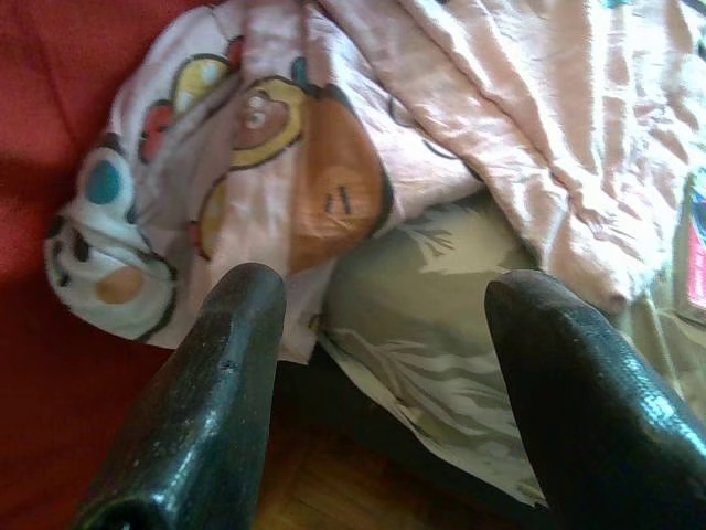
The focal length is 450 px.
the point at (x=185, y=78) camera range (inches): 12.5
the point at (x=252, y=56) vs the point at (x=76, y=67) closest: point at (x=76, y=67)
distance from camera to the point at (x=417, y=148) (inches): 11.8
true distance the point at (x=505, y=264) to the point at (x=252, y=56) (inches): 9.3
